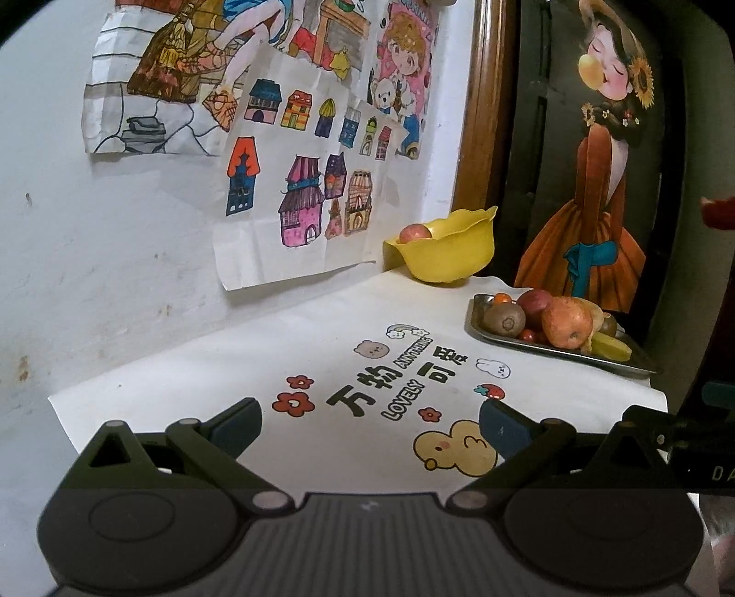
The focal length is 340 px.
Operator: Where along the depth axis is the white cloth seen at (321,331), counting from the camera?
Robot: approx. 37.8 centimetres
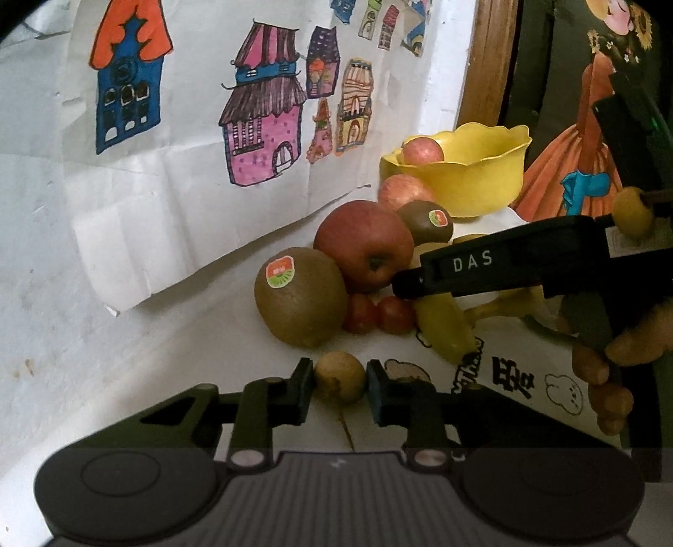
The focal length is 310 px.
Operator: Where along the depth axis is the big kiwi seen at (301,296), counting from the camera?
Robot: approx. 17.3 centimetres
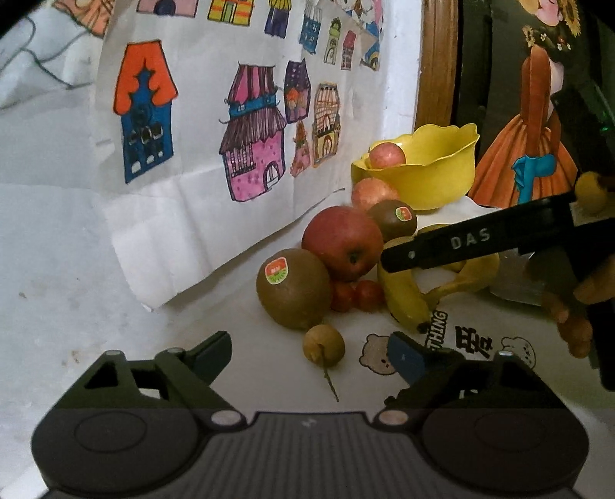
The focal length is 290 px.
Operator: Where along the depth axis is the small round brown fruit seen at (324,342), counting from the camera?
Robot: approx. 17.7 centimetres
